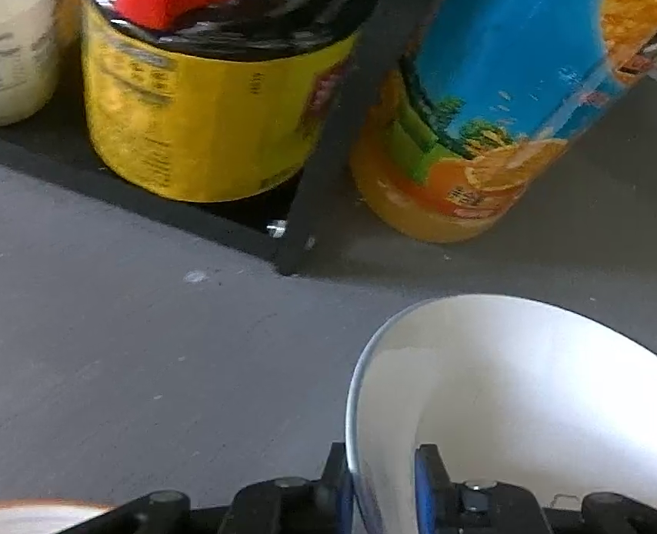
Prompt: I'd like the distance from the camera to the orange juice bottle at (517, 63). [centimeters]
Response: ~16.5 cm

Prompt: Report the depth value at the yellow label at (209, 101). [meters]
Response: ~0.170 m

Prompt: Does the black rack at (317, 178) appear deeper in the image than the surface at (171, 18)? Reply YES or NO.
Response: YES

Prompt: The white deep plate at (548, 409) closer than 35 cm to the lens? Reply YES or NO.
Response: YES

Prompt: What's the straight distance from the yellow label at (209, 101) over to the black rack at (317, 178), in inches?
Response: ~1.7 in

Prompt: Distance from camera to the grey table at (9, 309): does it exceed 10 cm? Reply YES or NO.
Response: YES

